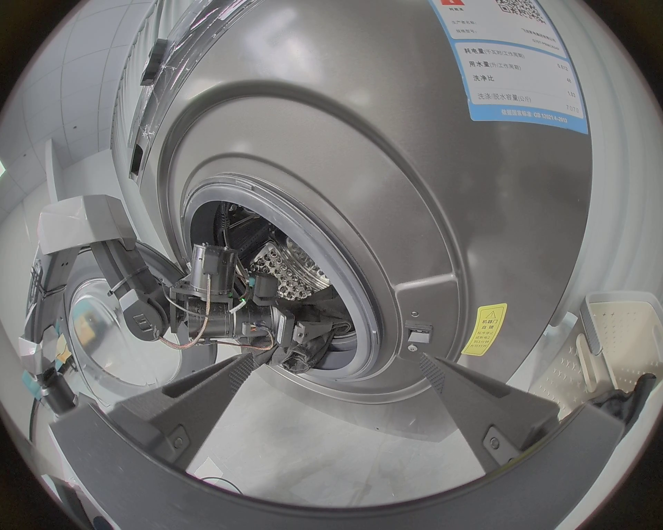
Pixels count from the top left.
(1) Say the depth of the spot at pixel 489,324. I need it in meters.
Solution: ~0.092 m.
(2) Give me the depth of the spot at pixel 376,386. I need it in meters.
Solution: ~0.215 m.
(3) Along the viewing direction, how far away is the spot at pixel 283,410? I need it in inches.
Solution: ~19.3 in.
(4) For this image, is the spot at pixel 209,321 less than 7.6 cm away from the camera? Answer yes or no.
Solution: No.
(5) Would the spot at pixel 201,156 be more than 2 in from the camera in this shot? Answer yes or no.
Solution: Yes.
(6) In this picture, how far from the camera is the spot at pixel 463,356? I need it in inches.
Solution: ~4.6 in.
